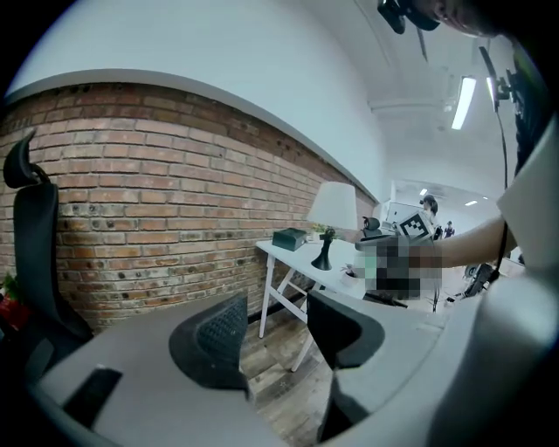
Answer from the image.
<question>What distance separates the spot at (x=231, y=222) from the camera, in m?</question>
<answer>Close to 0.698 m.</answer>
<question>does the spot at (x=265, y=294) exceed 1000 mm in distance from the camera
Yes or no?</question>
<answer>no</answer>
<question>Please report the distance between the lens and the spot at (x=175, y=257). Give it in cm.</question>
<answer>53.6 cm, roughly.</answer>
